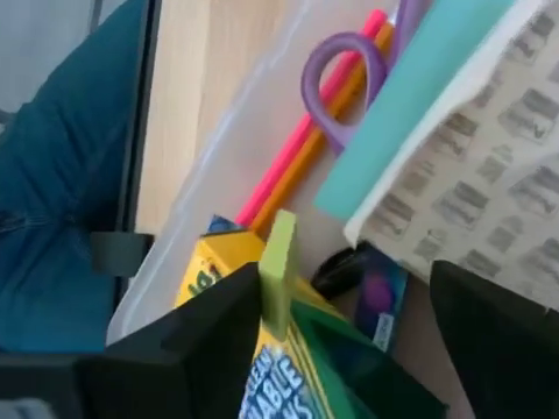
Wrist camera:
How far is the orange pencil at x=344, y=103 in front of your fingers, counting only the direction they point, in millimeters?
about 66 mm

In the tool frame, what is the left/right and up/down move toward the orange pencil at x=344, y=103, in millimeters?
3 mm right, then 43 mm up

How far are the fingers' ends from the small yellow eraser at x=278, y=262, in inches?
about 0.8 in

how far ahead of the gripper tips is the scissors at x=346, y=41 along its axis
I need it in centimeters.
about 5.4 cm

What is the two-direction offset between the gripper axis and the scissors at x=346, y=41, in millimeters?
3 mm right, then 66 mm up

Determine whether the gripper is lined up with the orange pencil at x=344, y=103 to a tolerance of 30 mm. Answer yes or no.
no

